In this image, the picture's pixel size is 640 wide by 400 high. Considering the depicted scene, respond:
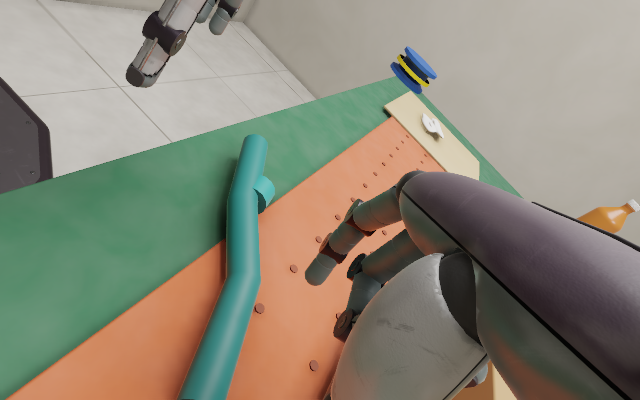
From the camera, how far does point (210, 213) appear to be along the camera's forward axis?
0.967 ft

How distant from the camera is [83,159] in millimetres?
1051

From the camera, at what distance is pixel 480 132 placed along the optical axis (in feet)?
6.99

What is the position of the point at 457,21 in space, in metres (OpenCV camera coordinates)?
(0.802, -1.041, 1.962)

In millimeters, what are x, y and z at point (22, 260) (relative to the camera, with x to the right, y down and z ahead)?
(-169, 34, 191)

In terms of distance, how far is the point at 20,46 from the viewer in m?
1.16

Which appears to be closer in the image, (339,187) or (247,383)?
(247,383)

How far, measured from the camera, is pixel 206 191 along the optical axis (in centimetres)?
30.7

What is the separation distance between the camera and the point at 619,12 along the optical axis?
1.68m

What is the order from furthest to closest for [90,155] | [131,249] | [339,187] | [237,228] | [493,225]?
[90,155], [339,187], [237,228], [131,249], [493,225]

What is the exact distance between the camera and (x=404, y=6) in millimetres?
2042

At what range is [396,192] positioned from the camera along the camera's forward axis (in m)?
0.14

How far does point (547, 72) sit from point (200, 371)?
230.7cm

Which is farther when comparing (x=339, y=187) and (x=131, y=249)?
(x=339, y=187)

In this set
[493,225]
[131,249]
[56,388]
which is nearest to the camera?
[493,225]

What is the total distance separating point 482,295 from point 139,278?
221 mm

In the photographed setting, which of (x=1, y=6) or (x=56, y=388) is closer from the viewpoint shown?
(x=56, y=388)

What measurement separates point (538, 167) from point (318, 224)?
218.7 centimetres

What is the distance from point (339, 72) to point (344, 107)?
183.6 centimetres

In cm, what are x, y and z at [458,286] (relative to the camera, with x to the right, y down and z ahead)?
(3.1, 2.0, 7.6)

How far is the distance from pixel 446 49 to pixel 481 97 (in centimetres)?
36.1

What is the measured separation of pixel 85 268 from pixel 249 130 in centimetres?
24.4

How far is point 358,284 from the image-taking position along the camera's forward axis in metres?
0.17
